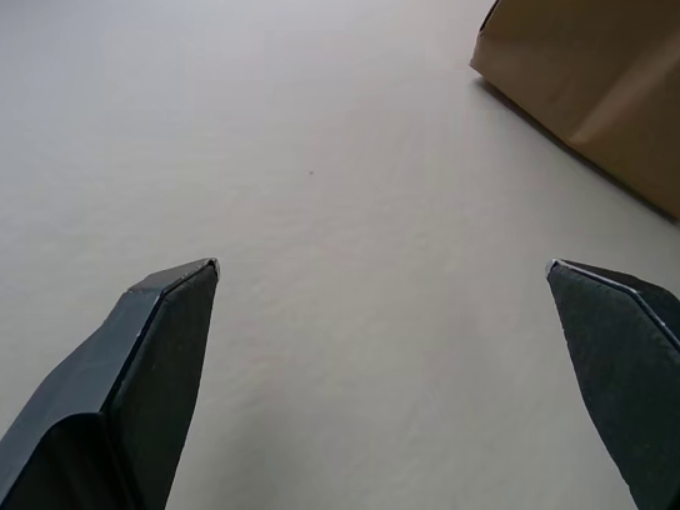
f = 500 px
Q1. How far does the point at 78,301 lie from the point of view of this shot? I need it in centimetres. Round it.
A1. 12

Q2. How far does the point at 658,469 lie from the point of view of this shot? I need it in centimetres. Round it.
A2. 7

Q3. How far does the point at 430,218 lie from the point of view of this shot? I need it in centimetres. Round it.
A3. 16

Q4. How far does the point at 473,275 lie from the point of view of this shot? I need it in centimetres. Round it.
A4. 15

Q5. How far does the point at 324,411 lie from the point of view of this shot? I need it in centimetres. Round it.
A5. 12

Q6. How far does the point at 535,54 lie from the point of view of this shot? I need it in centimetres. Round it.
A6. 19

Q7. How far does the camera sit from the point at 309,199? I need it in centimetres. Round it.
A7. 16

